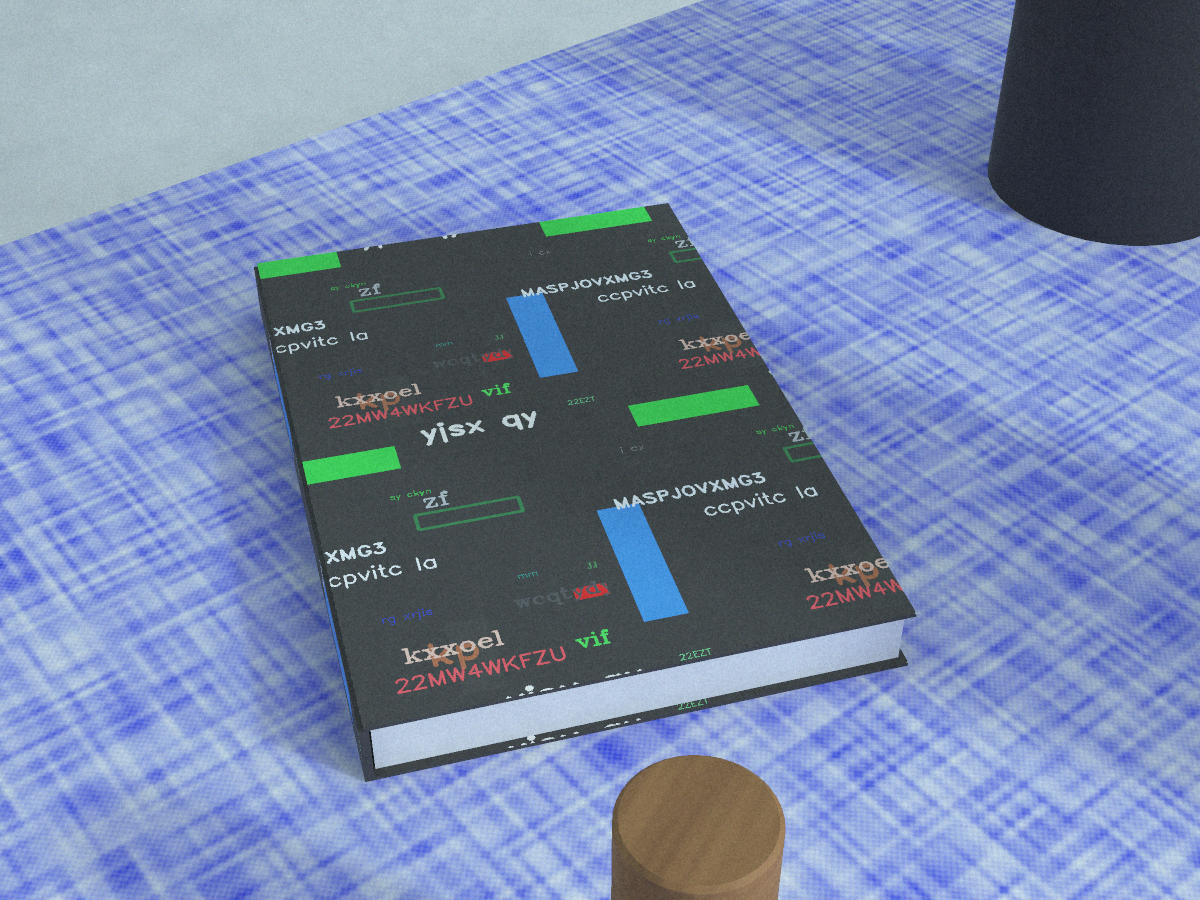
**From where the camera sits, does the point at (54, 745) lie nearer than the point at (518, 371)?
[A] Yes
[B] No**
A

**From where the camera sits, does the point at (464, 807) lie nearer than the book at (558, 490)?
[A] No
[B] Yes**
B

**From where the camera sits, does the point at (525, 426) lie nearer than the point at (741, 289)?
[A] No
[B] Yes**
B

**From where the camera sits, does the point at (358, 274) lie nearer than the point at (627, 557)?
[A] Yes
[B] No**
B

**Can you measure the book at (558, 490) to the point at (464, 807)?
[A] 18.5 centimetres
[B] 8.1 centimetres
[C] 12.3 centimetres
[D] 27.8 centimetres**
B

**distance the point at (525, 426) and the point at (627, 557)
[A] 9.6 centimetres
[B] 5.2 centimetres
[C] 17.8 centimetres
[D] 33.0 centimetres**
B

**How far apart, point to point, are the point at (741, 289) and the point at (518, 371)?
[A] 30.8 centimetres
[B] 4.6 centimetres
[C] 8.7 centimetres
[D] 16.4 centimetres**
C

